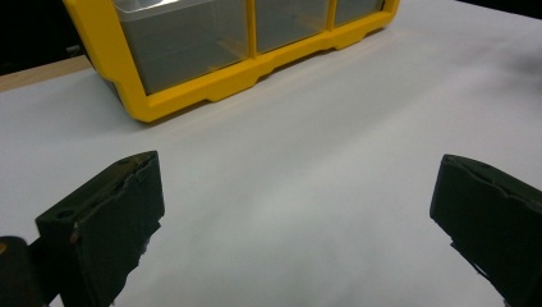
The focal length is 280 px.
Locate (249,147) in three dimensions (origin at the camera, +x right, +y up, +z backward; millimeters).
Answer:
(-18, 5, -236)

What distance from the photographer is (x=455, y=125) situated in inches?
10.10

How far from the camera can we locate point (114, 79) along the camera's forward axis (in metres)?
0.21

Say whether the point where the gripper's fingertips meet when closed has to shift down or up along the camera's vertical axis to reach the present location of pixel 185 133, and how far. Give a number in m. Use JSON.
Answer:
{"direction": "up", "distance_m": 0.025}

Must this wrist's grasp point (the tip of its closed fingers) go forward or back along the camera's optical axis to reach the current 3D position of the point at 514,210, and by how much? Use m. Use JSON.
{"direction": "back", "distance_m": 0.049}

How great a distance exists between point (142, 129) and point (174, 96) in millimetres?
42

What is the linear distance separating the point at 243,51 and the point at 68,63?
0.794 feet

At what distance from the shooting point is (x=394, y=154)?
0.755ft

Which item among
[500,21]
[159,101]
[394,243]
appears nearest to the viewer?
[394,243]

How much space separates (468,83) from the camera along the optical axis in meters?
0.31

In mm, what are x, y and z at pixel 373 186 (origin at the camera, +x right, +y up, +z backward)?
(76, -24, -206)

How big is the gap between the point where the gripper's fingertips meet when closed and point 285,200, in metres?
0.09

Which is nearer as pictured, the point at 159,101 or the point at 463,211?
the point at 463,211

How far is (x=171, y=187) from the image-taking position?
205 mm

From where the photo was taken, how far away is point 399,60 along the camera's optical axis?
0.35 m

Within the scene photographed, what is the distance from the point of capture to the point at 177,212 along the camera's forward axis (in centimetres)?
19.0

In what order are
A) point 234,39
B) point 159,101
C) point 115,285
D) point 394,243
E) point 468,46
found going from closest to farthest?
point 115,285 < point 394,243 < point 159,101 < point 234,39 < point 468,46

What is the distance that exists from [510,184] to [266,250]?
0.427 ft

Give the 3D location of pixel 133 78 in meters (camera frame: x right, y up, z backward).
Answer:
(-0.108, 0.059, -0.218)

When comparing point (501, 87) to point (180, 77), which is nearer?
point (180, 77)

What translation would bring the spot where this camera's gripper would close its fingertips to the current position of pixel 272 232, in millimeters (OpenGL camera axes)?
(-8, -43, -66)

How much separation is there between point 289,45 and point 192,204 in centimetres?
21.8

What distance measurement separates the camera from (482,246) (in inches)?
2.86

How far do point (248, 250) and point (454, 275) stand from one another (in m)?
0.12

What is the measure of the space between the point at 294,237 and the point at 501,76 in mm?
327

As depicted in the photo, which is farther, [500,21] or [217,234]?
[500,21]

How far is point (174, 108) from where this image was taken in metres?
0.26
